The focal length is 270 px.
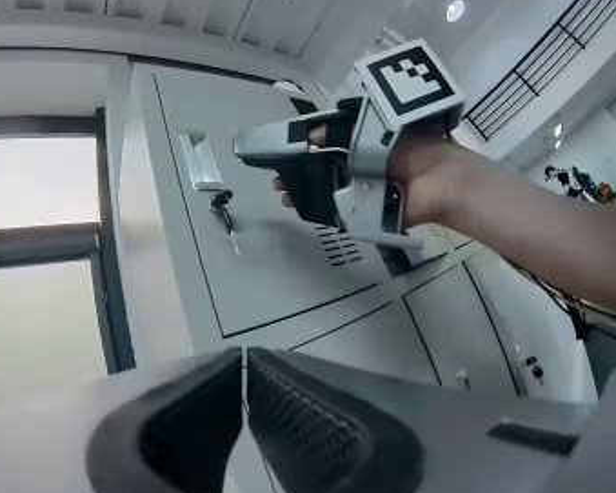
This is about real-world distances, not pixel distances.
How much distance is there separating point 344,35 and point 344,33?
12mm

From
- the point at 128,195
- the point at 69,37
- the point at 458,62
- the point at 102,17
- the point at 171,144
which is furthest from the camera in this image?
the point at 458,62

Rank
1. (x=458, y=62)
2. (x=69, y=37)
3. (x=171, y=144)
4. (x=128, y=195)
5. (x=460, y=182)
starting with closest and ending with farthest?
(x=460, y=182) < (x=171, y=144) < (x=128, y=195) < (x=69, y=37) < (x=458, y=62)

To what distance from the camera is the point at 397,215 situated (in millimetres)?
223

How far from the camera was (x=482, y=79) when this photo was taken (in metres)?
5.321

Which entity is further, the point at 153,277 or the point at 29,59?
the point at 29,59

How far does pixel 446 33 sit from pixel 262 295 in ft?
22.741

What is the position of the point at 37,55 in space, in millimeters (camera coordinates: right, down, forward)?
(-1087, -788, 612)

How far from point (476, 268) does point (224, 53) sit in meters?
1.464

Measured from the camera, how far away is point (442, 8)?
4050 mm

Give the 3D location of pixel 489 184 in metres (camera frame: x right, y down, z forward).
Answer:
(0.146, -0.044, 0.205)

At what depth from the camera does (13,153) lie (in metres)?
0.712

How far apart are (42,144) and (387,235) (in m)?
1.441

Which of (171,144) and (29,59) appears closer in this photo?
(171,144)

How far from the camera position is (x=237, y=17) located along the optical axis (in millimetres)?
1177

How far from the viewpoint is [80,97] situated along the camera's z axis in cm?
86.9

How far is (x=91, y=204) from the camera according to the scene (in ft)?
2.848

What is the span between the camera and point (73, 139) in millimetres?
918

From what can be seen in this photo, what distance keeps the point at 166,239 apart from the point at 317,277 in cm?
18.6

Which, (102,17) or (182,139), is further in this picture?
(102,17)

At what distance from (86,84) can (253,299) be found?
1.318m

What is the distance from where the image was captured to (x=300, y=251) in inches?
13.88

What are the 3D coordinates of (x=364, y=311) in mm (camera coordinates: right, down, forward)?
(75, 86, 371)
